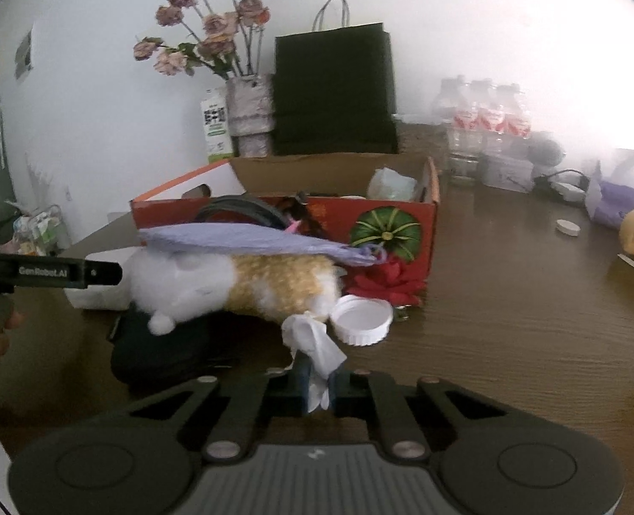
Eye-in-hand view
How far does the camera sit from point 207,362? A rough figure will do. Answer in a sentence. Looking through the camera, point 207,362 is about 0.19 m away.
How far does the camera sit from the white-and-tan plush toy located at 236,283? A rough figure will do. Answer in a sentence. Looking through the camera, the white-and-tan plush toy located at 236,283 is about 0.20 m away.
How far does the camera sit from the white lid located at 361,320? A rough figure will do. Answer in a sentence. Looking through the camera, the white lid located at 361,320 is about 0.20 m away.
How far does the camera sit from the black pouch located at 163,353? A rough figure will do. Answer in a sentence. Looking through the camera, the black pouch located at 163,353 is about 0.17 m away.
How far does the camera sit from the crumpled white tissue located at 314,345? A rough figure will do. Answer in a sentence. Looking through the camera, the crumpled white tissue located at 314,345 is about 0.13 m away.
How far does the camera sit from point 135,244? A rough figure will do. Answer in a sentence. Looking through the camera, point 135,244 is about 0.41 m away.
